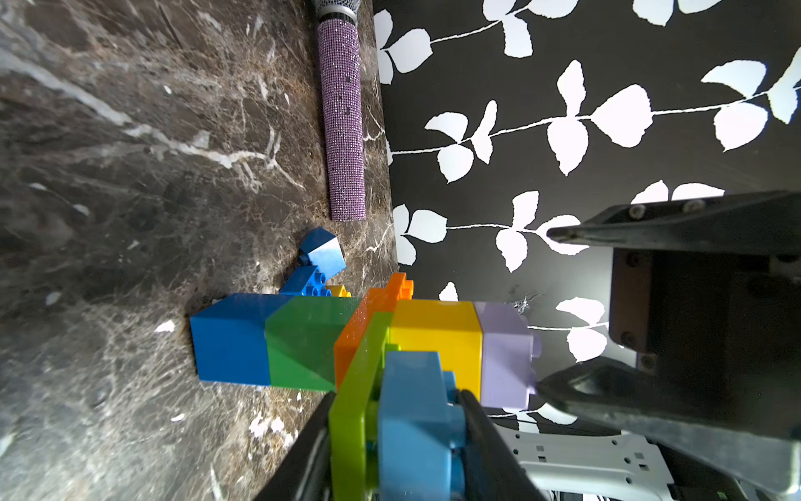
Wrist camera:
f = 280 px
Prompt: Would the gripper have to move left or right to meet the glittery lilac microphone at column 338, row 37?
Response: My answer: left.

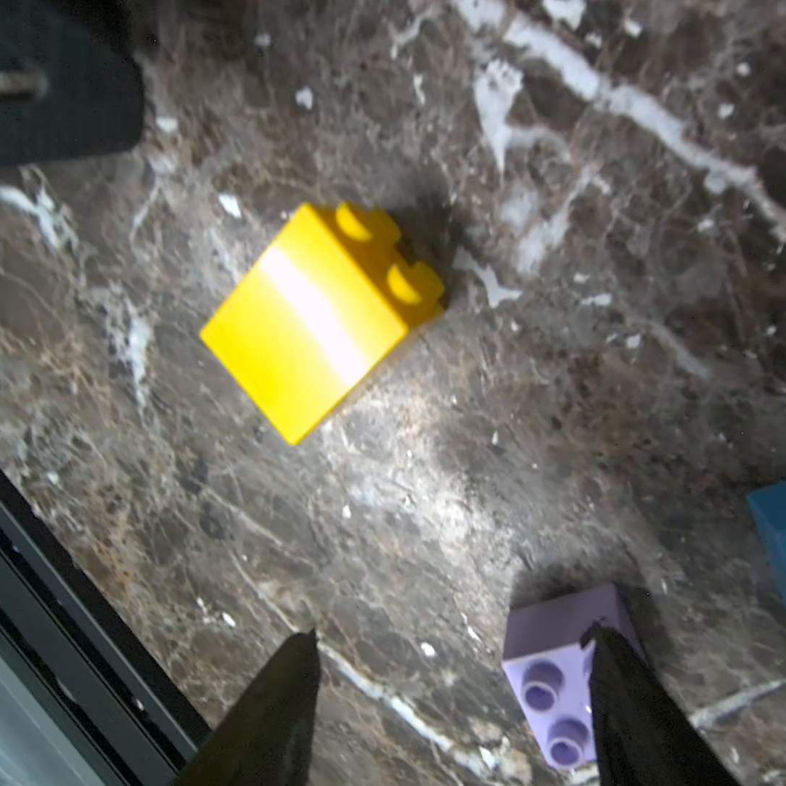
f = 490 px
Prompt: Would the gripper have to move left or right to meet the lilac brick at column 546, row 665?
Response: My answer: right.

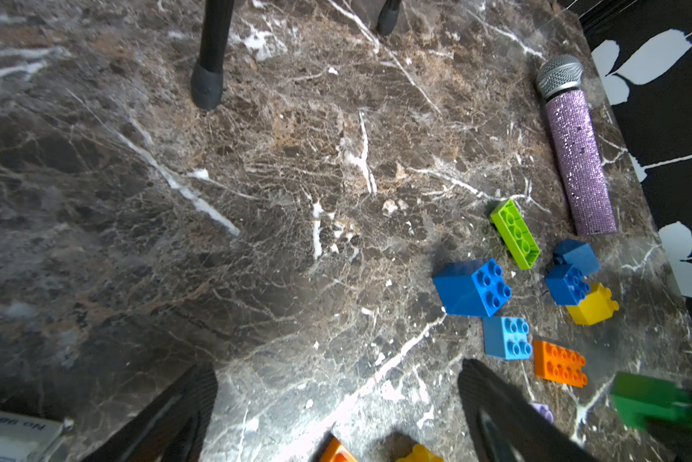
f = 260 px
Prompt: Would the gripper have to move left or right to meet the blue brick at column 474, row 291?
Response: My answer: right.

